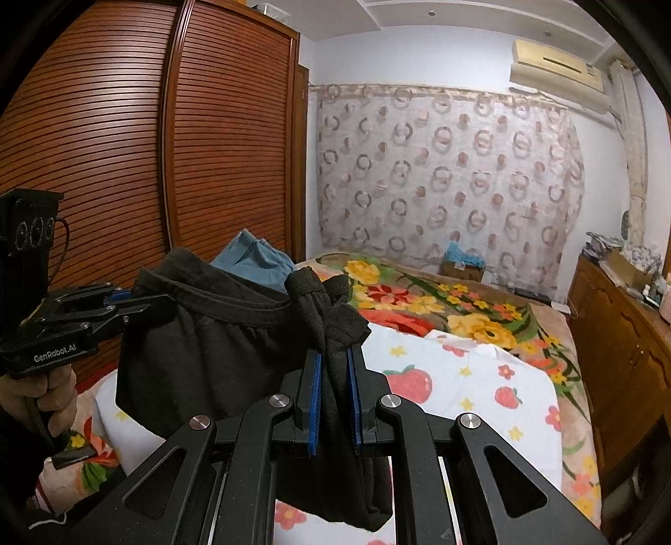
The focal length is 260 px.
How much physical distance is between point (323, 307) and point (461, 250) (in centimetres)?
192.6

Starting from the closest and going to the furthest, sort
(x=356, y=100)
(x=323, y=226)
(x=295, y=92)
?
(x=295, y=92)
(x=356, y=100)
(x=323, y=226)

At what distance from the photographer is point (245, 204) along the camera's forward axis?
103.6 centimetres

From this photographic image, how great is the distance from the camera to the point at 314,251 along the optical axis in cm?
237.2

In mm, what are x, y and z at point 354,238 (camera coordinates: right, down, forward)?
(200, -424, 2173)

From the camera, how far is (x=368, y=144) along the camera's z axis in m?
1.805

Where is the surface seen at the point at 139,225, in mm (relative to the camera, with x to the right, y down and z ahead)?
(-581, -196, 639)

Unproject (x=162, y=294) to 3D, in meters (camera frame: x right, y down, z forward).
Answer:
(-0.117, 0.004, 0.157)

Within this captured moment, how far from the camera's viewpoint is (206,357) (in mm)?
151

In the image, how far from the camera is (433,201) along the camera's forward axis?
175.3 centimetres

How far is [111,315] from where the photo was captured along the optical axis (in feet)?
0.364

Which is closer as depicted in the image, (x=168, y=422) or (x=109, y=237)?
(x=168, y=422)

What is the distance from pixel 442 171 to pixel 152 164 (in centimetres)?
176.0

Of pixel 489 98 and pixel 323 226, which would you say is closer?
pixel 489 98

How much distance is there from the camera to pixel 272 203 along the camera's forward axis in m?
1.184

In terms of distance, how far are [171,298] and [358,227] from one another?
205.7cm

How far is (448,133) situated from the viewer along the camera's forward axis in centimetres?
150.3

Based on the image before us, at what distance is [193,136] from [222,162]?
0.172 metres

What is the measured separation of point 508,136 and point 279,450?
81.05 inches

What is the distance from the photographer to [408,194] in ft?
5.981

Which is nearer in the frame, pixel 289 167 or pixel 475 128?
pixel 289 167

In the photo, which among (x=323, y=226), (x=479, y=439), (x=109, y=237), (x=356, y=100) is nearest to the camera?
(x=479, y=439)

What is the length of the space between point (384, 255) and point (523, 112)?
162.9cm
